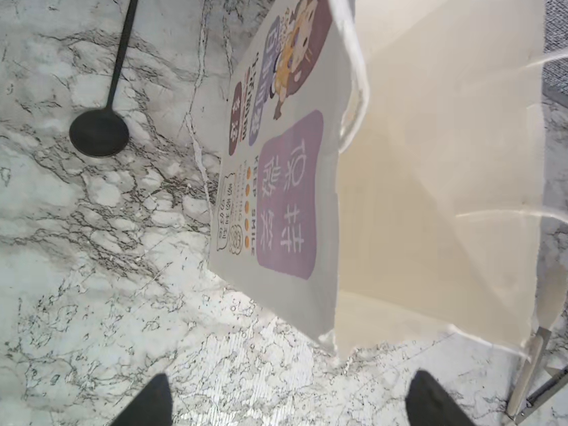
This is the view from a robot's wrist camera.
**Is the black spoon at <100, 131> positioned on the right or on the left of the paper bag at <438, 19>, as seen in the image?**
Left

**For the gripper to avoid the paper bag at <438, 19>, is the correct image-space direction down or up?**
Down

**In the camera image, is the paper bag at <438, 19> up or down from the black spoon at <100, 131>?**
Up

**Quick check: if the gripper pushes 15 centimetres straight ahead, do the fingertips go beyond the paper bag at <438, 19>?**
No

